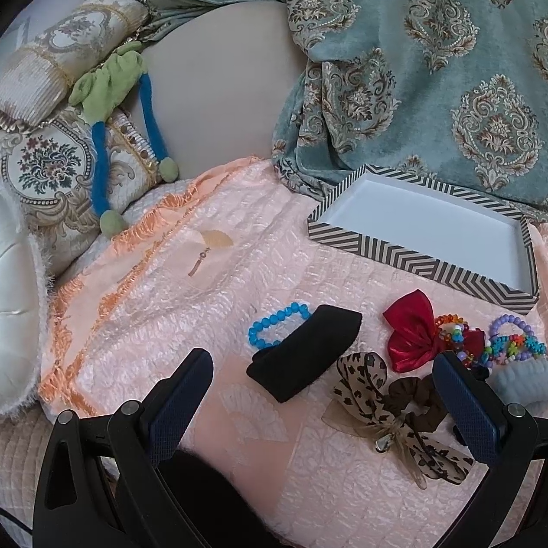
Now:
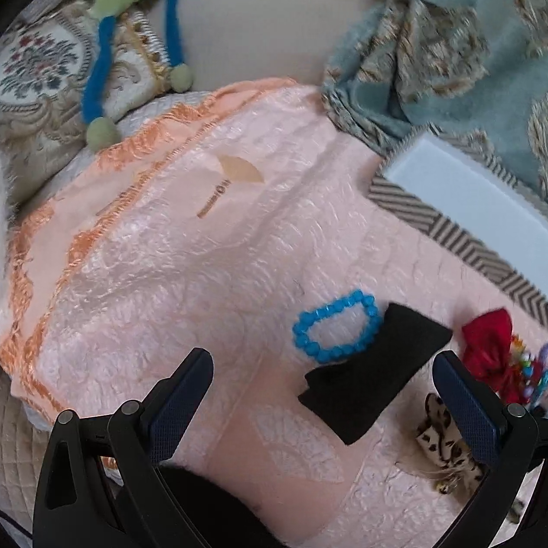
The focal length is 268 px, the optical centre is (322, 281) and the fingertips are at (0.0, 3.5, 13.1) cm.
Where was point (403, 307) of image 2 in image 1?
[329, 306]
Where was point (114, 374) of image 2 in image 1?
[132, 377]
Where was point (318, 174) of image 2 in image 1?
[269, 230]
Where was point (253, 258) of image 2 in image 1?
[218, 291]
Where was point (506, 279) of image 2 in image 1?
[436, 271]
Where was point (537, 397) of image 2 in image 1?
[484, 362]
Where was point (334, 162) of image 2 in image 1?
[282, 219]
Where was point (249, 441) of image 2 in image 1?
[219, 412]
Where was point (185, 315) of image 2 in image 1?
[178, 332]
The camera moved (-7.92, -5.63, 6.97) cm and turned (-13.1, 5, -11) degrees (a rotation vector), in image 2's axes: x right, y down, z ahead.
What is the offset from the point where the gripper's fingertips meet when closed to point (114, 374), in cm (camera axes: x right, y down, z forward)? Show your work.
Same point in image 1: (132, 377)
Lens distortion: too large to triangulate
Depth by eye ≈ 13.8 cm
Right of the camera ≈ -14.7 cm
Down from the camera ≈ 6.6 cm
Offset = (right, down, depth) - fingertips = (-14.7, 6.6, 13.8) - (0.0, 3.5, 13.1) = (-14.7, 3.1, 0.7) cm
Would the fingertips close on that exact spot? no
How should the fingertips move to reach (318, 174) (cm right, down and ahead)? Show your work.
Same point in image 1: (269, 230)
Lens distortion: small
With the camera's turn undone = (269, 230) rotated by (13.1, -5, 11) degrees = (257, 148)
Shift in x = 257 - 318 = -61 px
Pixels from centre = 257 - 322 = -65 px
Depth = (focal length × move right - pixels from centre × move ahead) / shift = (268 × (-7.92) - (-65) × 6.97) / (-61) = (-2122.56 - (-453.05)) / (-61) = -1669.51 / (-61) = 27.4 cm
Right of the camera ≈ -0.4 cm
Down from the camera ≈ -11.7 cm
Offset = (right, down, depth) - fingertips = (-0.4, -11.7, 27.4) - (0.0, 3.5, 13.1) = (-0.4, -15.2, 14.3) cm
Would the fingertips close on that exact spot? no
